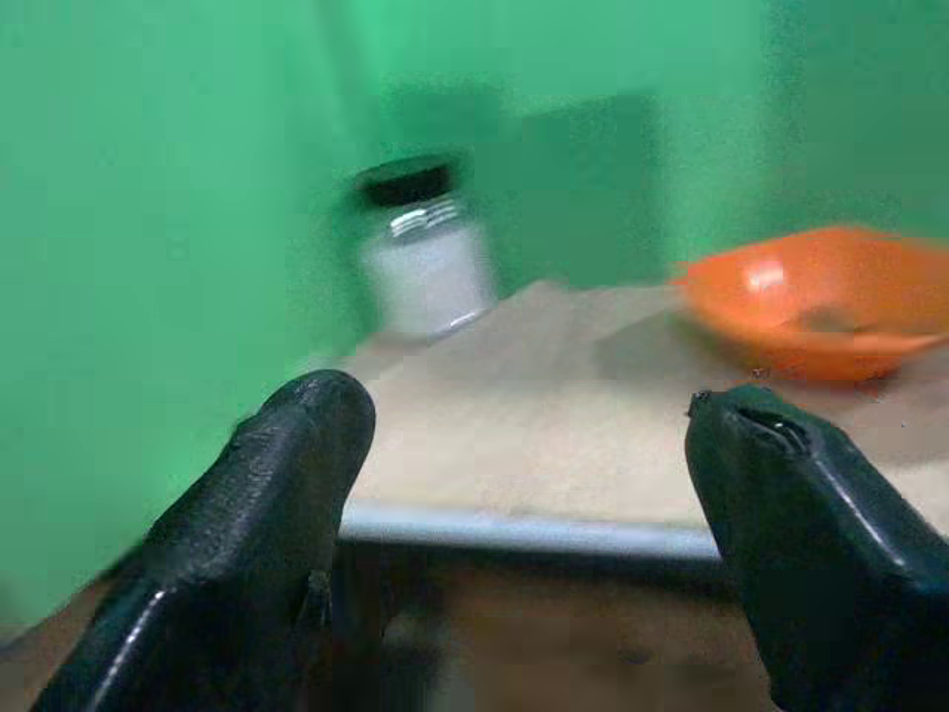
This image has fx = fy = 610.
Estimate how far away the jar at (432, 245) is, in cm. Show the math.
Actual size: about 11.4 cm
Edges: (362, 260), (483, 235)
Apparent size = sqrt((483 - 362)^2 + (260 - 235)^2) = 124 px
Depth = focal length * actual size / apparent size = 610 * 11.4 / 124 = 56.1 cm
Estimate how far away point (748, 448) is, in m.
0.081
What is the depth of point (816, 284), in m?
0.455
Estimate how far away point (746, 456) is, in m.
0.082
